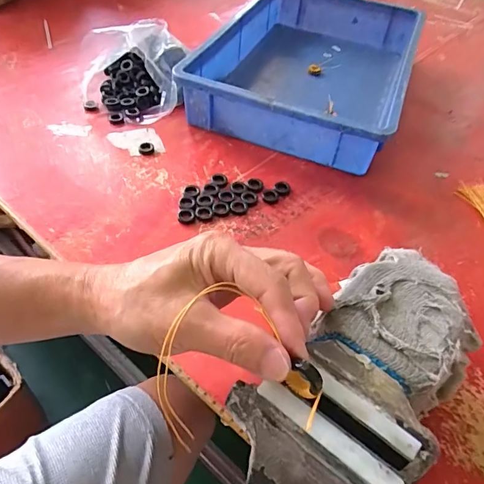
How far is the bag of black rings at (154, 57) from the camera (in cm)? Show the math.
Edge pixels: (80, 88), (178, 88)
Actual size ~ 13.9 cm
Apparent size = 178 - 80 = 98 px
Focal length ~ 420 px
Distance from the camera = focal length * actual size / apparent size = 420 * 13.9 / 98 = 59.6 cm
